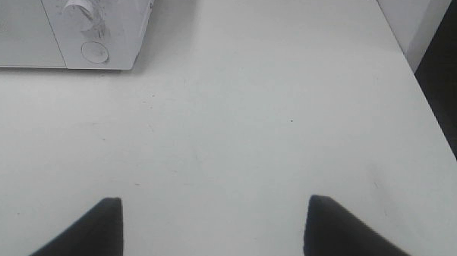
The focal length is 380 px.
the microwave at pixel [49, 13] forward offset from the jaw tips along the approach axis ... 0.39 m
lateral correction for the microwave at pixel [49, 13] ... left
